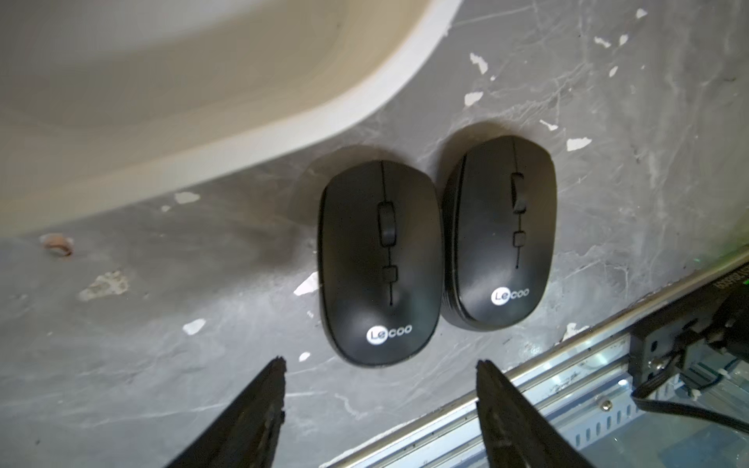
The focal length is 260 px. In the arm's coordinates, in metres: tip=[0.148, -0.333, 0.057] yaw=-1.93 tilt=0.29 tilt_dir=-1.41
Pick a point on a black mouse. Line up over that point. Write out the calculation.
Black mouse: pixel (380, 250)
Where the gripper would land: (365, 336)
Gap right in the image ≈ 0.008 m
Gap up in the image ≈ 0.036 m
Image right, in the arm's axes = (cos(yaw), sin(yaw)) = (cos(-1.93), sin(-1.93)) = (-0.352, -0.936)
Image up, in the arm's axes = (-sin(yaw), cos(yaw)) = (0.936, -0.352)
Move = gap right · image right + gap up · image up = 0.008 · (-0.352, -0.936) + 0.036 · (0.936, -0.352) = (0.031, -0.020) m
Goal = tip + move = (0.148, -0.333) + (0.031, -0.020) = (0.179, -0.353) m
Length of the move = √(0.031² + (-0.020)²) = 0.037 m
Lined up before the move (within 0.02 m)? 0.037 ≥ 0.02, so no
